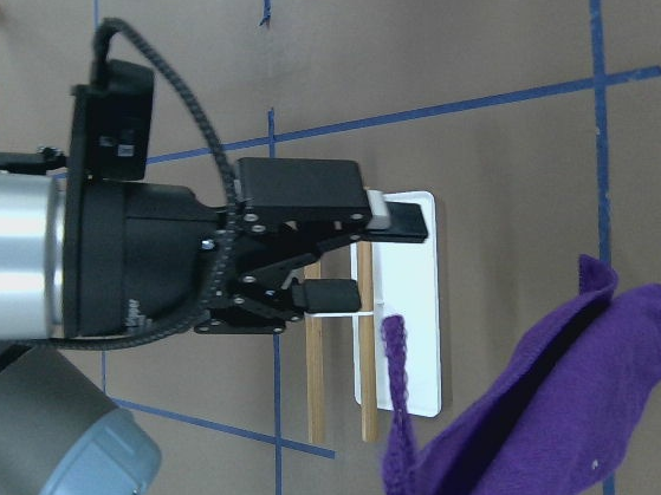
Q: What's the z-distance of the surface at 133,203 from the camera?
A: 10.4 inches
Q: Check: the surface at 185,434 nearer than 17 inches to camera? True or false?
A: False
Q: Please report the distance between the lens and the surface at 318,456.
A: 27.3 inches
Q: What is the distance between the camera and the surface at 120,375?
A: 37.4 inches
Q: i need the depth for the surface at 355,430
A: 25.9 inches
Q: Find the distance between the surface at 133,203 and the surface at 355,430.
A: 18.8 inches
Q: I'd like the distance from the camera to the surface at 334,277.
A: 26.4 inches
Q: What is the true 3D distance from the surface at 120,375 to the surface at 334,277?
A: 19.4 inches
